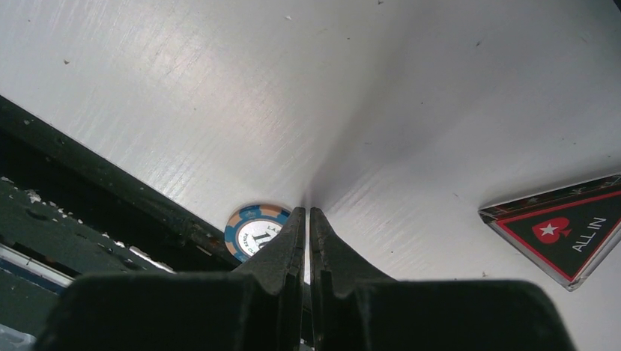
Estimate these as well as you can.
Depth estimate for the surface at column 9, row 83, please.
12.7cm

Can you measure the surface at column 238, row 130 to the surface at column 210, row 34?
3.7cm

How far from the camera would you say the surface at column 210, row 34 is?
11.5cm

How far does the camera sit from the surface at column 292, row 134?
13.3cm

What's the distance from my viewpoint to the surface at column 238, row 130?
13.3cm

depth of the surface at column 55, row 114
13.3cm

